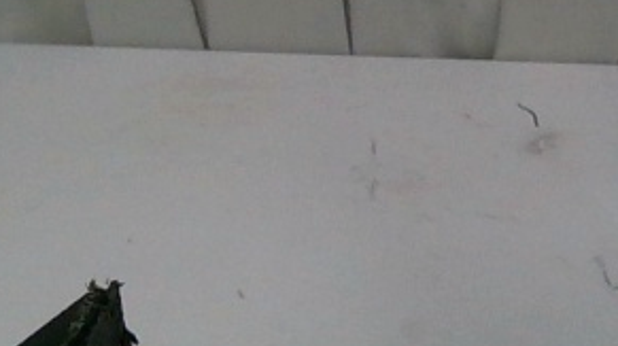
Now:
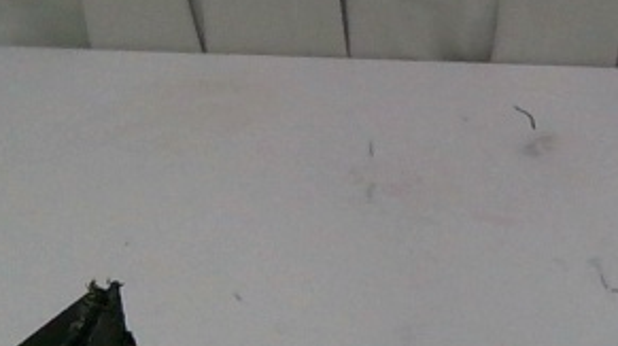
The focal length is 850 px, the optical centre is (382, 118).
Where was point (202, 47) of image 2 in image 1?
[205, 45]
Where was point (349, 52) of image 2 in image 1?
[352, 49]
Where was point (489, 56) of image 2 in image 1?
[492, 53]
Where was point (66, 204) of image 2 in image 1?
[69, 201]
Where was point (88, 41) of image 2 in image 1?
[90, 38]
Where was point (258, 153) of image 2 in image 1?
[260, 151]
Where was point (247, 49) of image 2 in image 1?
[249, 47]
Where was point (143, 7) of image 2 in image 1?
[145, 4]
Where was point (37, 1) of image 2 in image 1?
out of view
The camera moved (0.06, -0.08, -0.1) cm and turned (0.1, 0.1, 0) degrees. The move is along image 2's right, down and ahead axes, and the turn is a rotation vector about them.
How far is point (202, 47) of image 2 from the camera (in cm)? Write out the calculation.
Same point in image 1: (205, 45)
Lens distortion: small
With the camera's turn undone = (205, 45) rotated by (-0.1, -0.1, 0) degrees = (203, 46)
Shift in x = 203 - 202 = 1 px, too small to triangulate
Depth by eye ~ 72.1 cm
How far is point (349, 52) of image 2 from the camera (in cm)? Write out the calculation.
Same point in image 1: (352, 49)
Lens distortion: small
With the camera's turn undone = (352, 49) rotated by (-0.1, -0.1, 0) degrees = (351, 50)
Shift in x = 351 - 349 = 2 px, too small to triangulate
Depth by eye ~ 71.7 cm
